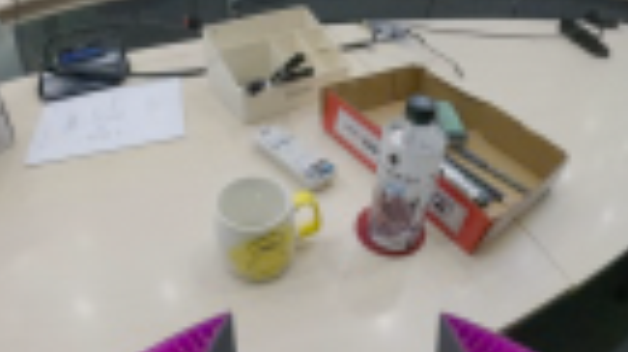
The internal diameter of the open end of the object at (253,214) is 7.0 cm.
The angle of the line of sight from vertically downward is 49°.
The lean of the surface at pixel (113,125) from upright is 90°.
